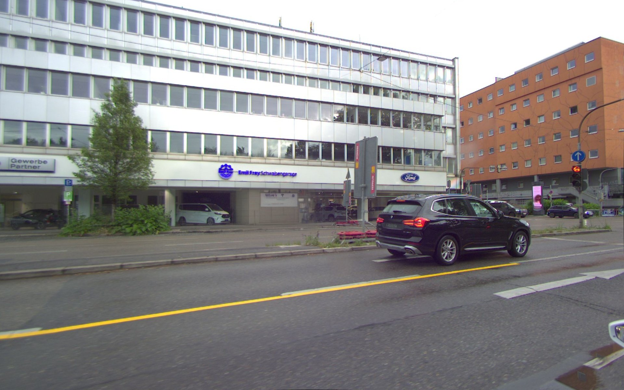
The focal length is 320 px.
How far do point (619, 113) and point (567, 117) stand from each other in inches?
279

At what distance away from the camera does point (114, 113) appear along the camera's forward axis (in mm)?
20146

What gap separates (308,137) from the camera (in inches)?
1109

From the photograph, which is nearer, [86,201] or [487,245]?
[487,245]

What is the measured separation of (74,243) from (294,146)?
2125cm

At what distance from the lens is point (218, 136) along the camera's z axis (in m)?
25.8

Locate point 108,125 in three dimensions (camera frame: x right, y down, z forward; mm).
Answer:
(-12670, -4235, 19711)

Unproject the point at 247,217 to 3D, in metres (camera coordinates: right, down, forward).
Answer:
(-5.54, 1.61, 26.54)

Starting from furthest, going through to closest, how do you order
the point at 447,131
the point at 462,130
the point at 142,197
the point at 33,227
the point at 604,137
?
1. the point at 462,130
2. the point at 604,137
3. the point at 447,131
4. the point at 142,197
5. the point at 33,227

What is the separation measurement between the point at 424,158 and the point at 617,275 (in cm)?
2771

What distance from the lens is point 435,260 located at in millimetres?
7334

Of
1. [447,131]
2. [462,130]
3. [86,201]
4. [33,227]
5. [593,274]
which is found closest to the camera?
[593,274]

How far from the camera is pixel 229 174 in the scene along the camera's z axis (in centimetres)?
2574

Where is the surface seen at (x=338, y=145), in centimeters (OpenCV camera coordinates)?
(243, -516, 3289)

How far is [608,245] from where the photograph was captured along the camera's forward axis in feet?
34.1

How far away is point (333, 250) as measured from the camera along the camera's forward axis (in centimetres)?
929

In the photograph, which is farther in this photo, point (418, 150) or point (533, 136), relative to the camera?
point (533, 136)

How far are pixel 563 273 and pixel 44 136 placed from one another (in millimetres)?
33458

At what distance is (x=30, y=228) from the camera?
2219cm

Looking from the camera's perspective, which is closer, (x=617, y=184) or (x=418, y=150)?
(x=418, y=150)

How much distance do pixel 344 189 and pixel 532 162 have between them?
5513 centimetres

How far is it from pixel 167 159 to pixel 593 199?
61.7m

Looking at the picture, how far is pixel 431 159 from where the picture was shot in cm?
3295
